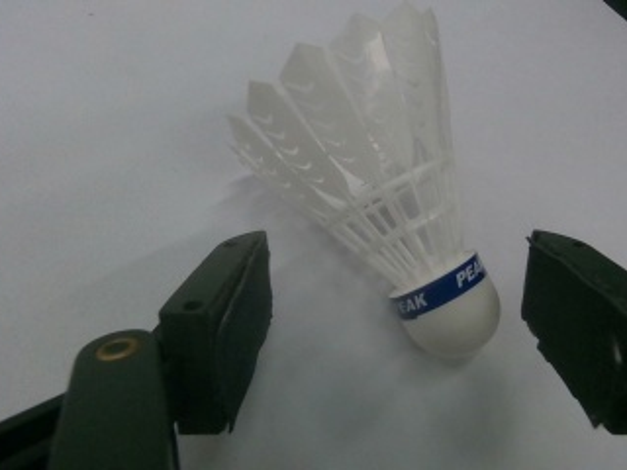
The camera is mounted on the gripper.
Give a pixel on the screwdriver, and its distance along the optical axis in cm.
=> Screwdriver not visible.
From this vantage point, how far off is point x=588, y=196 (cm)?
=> 16.1cm.
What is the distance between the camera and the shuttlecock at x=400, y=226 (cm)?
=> 10.1cm.
